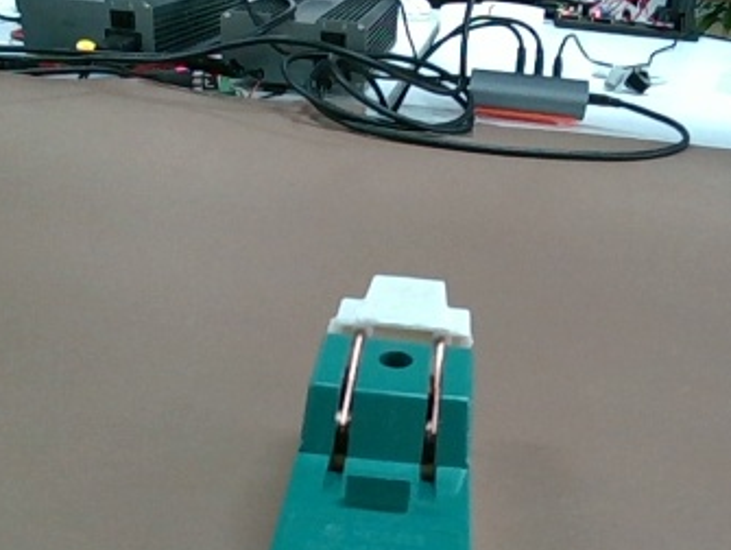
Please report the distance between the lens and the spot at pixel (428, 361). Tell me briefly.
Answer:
The spot at pixel (428, 361) has a depth from the camera of 22.1 cm.
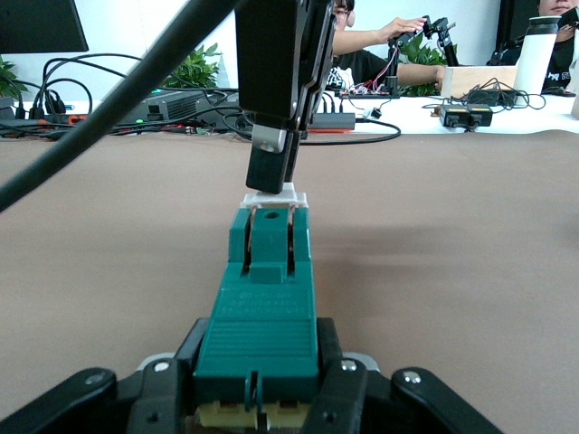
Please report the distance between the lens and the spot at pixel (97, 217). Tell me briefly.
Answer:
The spot at pixel (97, 217) has a depth from the camera of 31.3 cm.
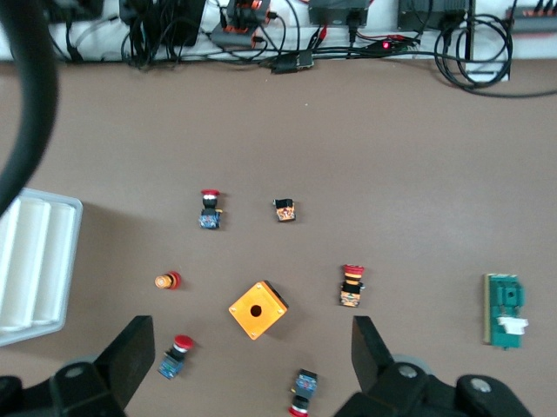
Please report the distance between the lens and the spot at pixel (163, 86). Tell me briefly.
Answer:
The spot at pixel (163, 86) has a depth from the camera of 76.7 cm.
